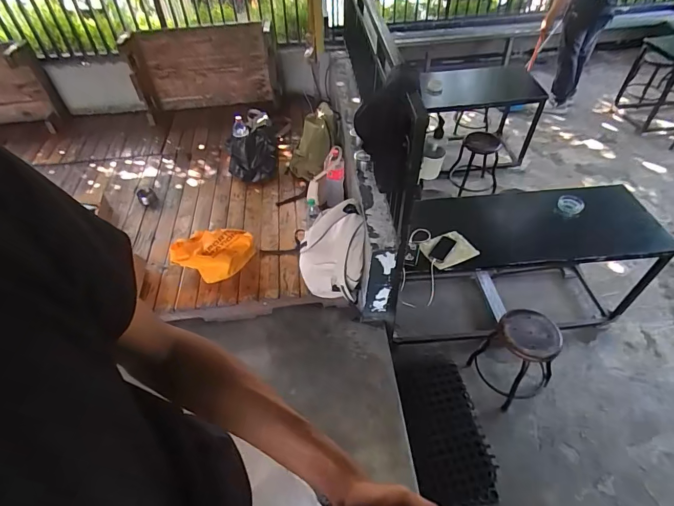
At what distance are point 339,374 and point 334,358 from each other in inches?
2.75

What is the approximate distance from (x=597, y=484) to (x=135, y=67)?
3147 mm

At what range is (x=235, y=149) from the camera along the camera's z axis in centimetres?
219.8

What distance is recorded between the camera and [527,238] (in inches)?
77.97

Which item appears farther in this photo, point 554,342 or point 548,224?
point 548,224

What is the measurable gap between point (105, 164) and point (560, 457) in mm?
2789

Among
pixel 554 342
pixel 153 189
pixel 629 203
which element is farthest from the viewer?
pixel 153 189

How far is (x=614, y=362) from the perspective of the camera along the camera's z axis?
202.4 centimetres

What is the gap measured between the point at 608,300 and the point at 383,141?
184.2 cm

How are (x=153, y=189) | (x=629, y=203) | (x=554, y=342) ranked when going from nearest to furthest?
(x=554, y=342) < (x=629, y=203) < (x=153, y=189)

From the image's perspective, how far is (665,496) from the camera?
5.310ft

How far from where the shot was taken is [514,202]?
2013 millimetres

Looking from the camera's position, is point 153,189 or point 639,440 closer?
point 639,440

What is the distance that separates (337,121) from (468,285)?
46.99 inches

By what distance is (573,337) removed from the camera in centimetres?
210.7

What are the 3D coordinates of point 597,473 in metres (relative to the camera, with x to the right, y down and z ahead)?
(1.085, 0.919, 1.660)

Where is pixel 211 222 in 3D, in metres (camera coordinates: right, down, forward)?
(-0.641, -0.155, 2.032)

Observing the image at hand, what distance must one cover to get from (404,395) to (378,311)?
1.296 feet

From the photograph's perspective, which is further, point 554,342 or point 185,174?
point 185,174

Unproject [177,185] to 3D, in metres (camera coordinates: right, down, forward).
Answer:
(-0.887, -0.377, 2.215)

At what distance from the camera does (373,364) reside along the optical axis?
5.401ft

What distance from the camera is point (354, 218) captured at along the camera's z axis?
1625 millimetres

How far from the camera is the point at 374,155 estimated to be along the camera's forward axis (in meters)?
1.42
